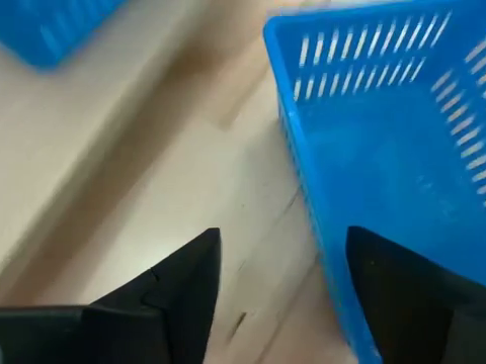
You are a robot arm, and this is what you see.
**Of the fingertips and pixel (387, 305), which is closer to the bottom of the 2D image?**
pixel (387, 305)

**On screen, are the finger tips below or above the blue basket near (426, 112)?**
below

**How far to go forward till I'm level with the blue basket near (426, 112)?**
approximately 3.6 inches

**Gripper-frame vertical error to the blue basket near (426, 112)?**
up: 1.2 inches

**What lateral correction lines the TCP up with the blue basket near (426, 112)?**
right: 3.5 inches

